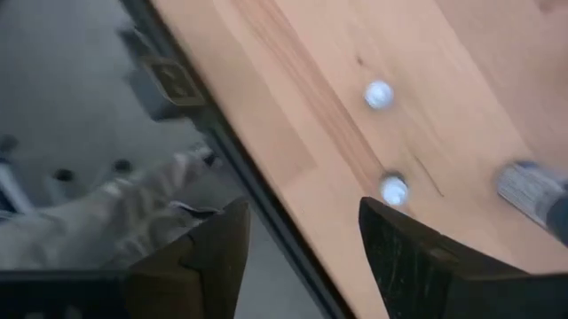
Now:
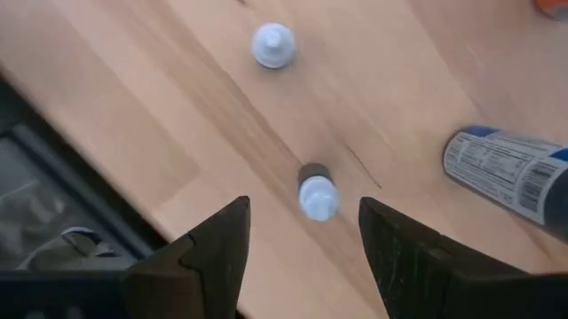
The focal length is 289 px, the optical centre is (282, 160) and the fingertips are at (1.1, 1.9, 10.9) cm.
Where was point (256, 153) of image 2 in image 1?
[355, 160]
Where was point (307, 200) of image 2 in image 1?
[387, 196]
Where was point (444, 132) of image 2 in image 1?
[500, 162]
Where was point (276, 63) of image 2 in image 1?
[379, 107]
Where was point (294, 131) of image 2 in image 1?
[384, 149]
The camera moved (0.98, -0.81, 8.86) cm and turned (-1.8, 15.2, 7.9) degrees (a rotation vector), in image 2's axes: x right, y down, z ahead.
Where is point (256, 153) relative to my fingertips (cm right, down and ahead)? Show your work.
Match in image 1: (355, 160)
Lens distortion: small
With the camera's turn undone = (355, 160) rotated by (1.8, -15.2, -7.9) degrees = (276, 146)
Parallax in x = 276 - 256 = 20 px
Pixels from centre = 276 - 282 = -6 px
Depth = (focal length × move right - pixels from centre × move ahead) / parallax = (289 × 0.98 - (-6) × 8.86) / 20 = (283.22 - (-53.16)) / 20 = 336.38 / 20 = 16.8 cm
Right of the camera = (x - centre x) × depth / focal length = (256 - 282) × 16.8 / 289 = -1.5 cm
Down from the camera = (y - centre y) × depth / focal length = (153 - 160) × 16.8 / 289 = -0.4 cm
Offset = (right, down, depth) - fingertips = (-1.5, -0.4, 16.8) - (1.1, 1.9, 10.9) = (-2.6, -2.3, 5.9) cm
If I closed now, would that point be between the fingertips? no
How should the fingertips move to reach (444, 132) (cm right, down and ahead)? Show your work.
Match in image 1: (500, 162)
Lens distortion: small
With the camera's turn undone = (500, 162) rotated by (1.8, -15.2, -7.9) degrees = (396, 132)
Parallax in x = 396 - 444 = -48 px
Pixels from centre = 396 - 282 = 114 px
Depth = (focal length × move right - pixels from centre × move ahead) / parallax = (289 × 0.98 - 114 × 8.86) / (-48) = (283.22 - 1010.04) / (-48) = -726.82 / (-48) = 15.1 cm
Right of the camera = (x - centre x) × depth / focal length = (444 - 282) × 15.1 / 289 = 8.5 cm
Down from the camera = (y - centre y) × depth / focal length = (132 - 160) × 15.1 / 289 = -1.5 cm
Offset = (right, down, depth) - fingertips = (8.5, -1.5, 15.1) - (1.1, 1.9, 10.9) = (7.4, -3.4, 4.2) cm
If I closed now, would that point be between the fingertips? no
